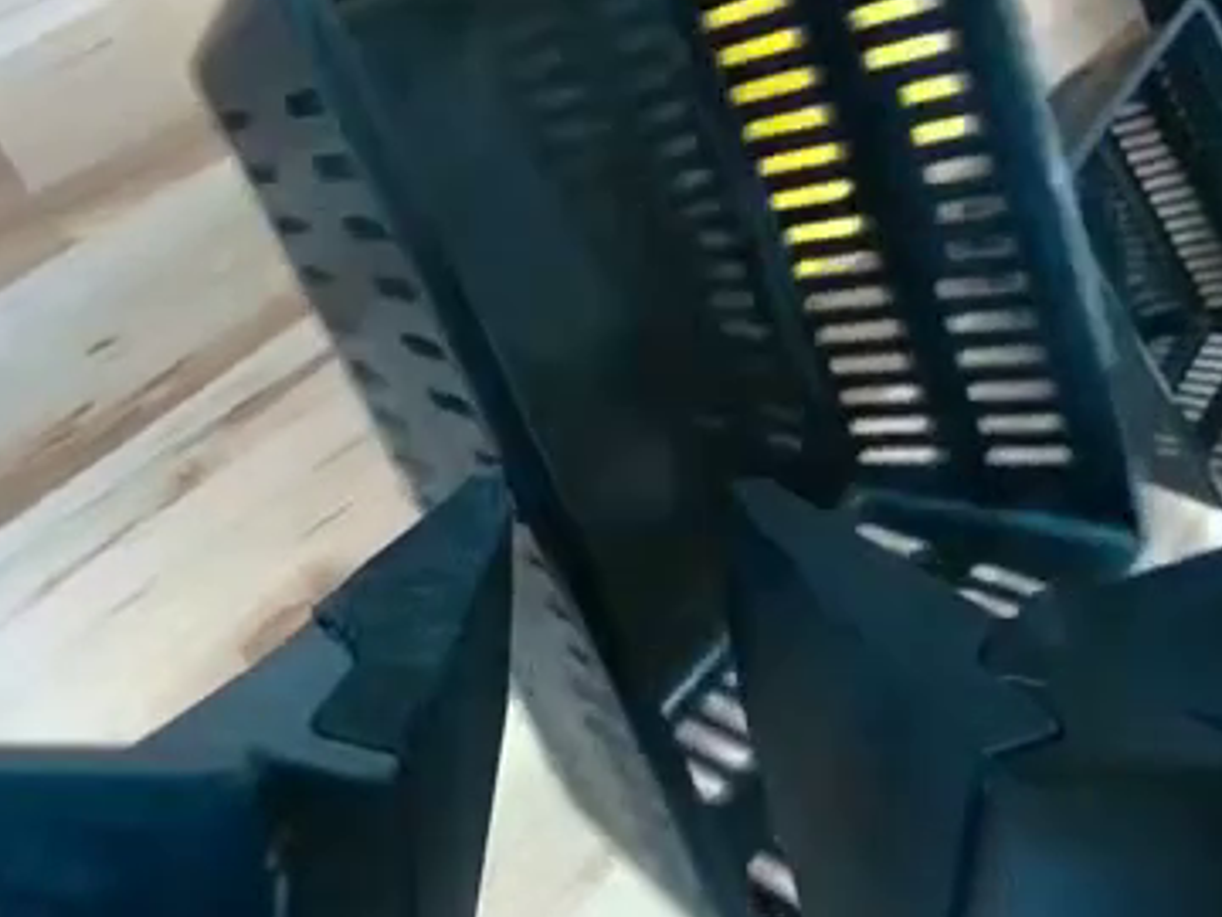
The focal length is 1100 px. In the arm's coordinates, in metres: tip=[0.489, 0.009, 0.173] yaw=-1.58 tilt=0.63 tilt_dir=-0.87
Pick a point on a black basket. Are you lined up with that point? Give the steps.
Black basket: pixel (1220, 263)
Where the gripper would land if lowered straight down: (221, 454)
Gap right in the picture ≈ 0.391 m
Gap up in the picture ≈ 0.066 m
Picture right, in the arm's axes = (cos(yaw), sin(yaw)) = (cos(-1.58), sin(-1.58)) = (-0.009, -1.000)
Picture up, in the arm's axes = (-sin(yaw), cos(yaw)) = (1.000, -0.009)
Move = gap right · picture right + gap up · picture up = 0.391 · (-0.009, -1.000) + 0.066 · (1.000, -0.009) = (0.062, -0.392) m
Goal = tip + move = (0.489, 0.009) + (0.062, -0.392) = (0.551, -0.383) m
Length of the move = √(0.062² + (-0.392)²) = 0.397 m
Lined up (within 0.02 m)? 0.397 ≥ 0.02, so no
